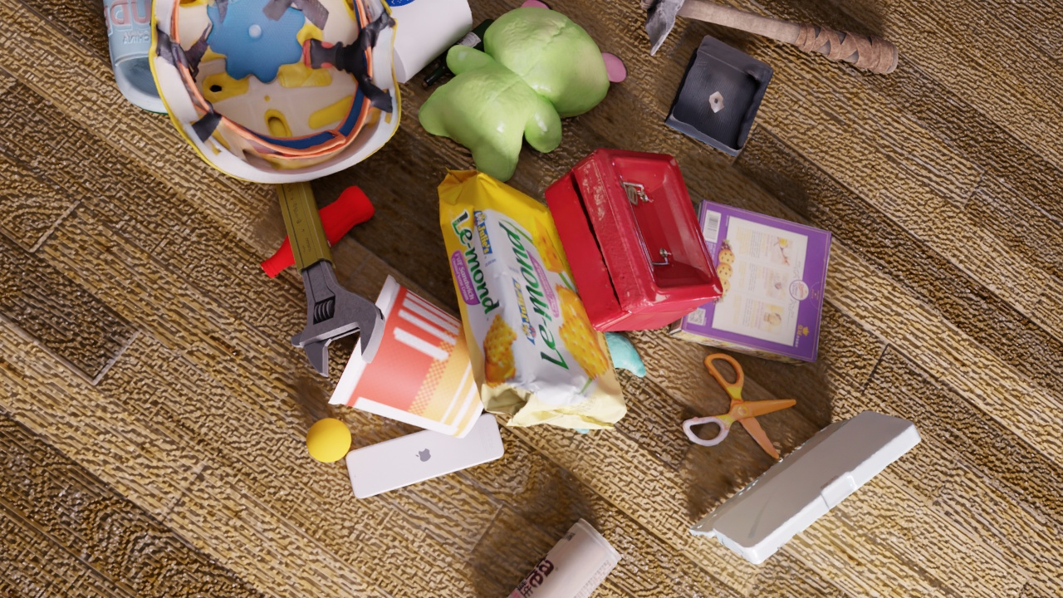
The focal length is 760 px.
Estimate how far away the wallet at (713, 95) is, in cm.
83.7
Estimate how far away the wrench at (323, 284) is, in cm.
67.7
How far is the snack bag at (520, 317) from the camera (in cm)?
68.4
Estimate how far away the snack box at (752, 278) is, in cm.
79.3
